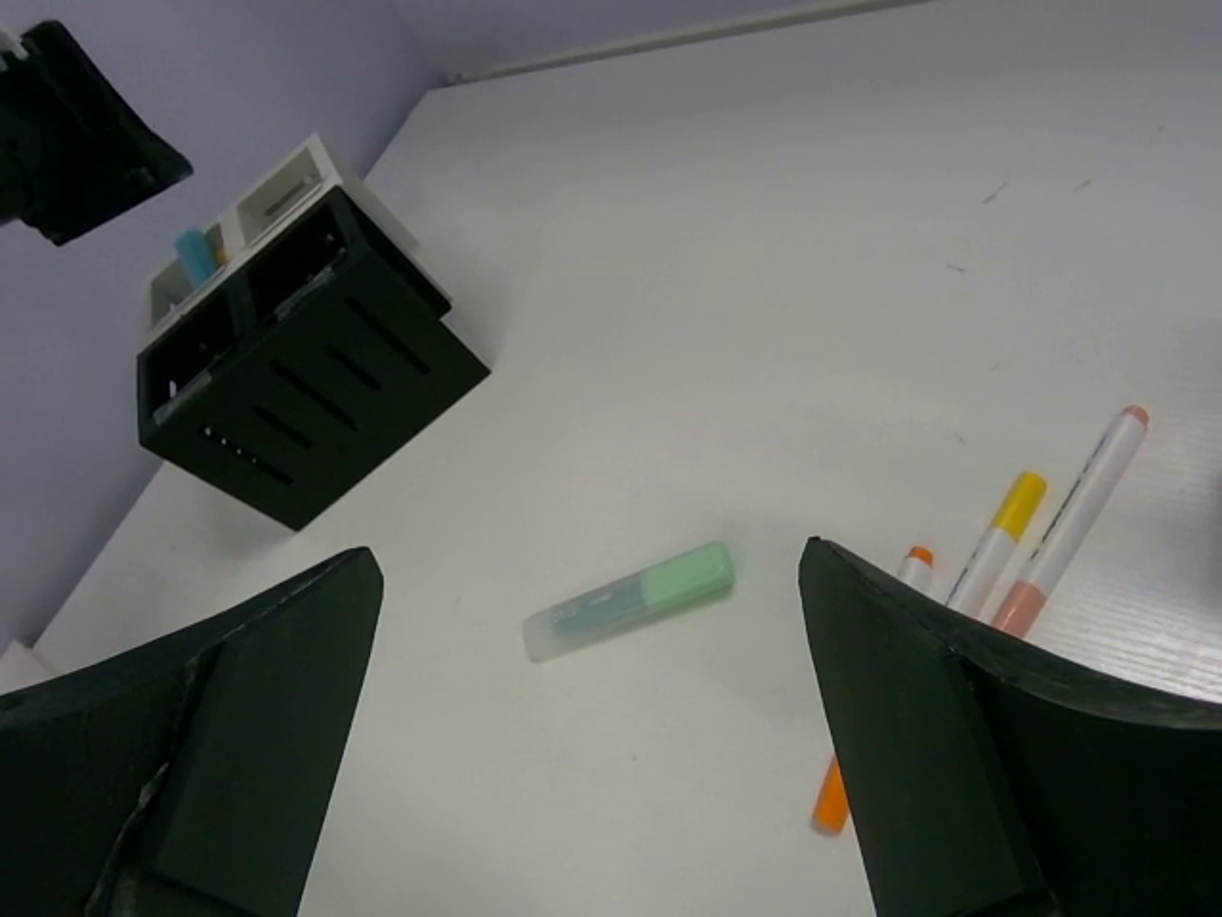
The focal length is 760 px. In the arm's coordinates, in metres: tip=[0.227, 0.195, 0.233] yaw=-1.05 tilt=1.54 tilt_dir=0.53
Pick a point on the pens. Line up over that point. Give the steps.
Pens: pixel (1020, 505)
Spot straight below the gripper: (850, 800)
Offset right in the picture ~ 0.095 m
Offset up in the picture ~ 0.103 m
Picture right, in the arm's axes = (cos(yaw), sin(yaw)) = (cos(-1.05), sin(-1.05)) = (0.498, -0.867)
Picture up, in the arm's axes = (-sin(yaw), cos(yaw)) = (0.867, 0.498)
Move = offset right * picture right + offset up * picture up = 0.095 * (0.498, -0.867) + 0.103 * (0.867, 0.498) = (0.137, -0.031) m
Goal = tip + move = (0.227, 0.195) + (0.137, -0.031) = (0.364, 0.164) m
Length of the move = sqrt(0.137**2 + (-0.031)**2) = 0.140 m
Lined up to begin with (within 0.02 m)? 0.140 >= 0.02, so no
